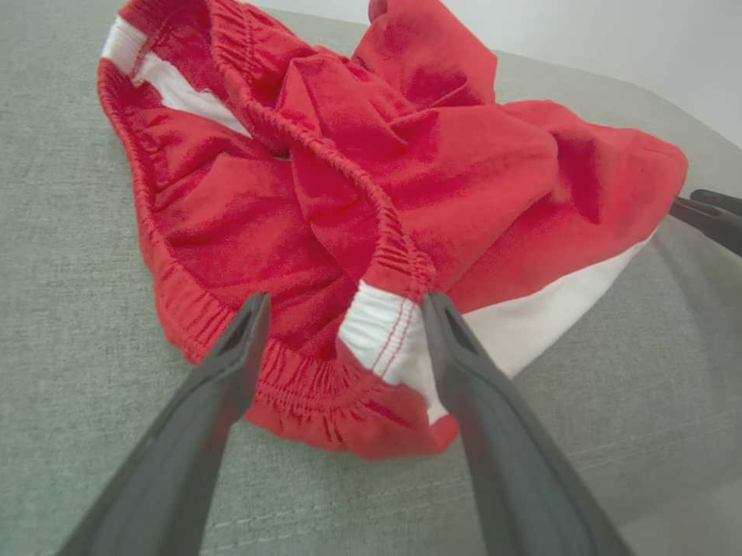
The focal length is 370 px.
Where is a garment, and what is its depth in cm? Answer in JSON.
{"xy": [350, 188], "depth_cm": 14.3}
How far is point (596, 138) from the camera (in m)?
0.210
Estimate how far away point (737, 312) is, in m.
0.219
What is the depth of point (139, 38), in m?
0.158
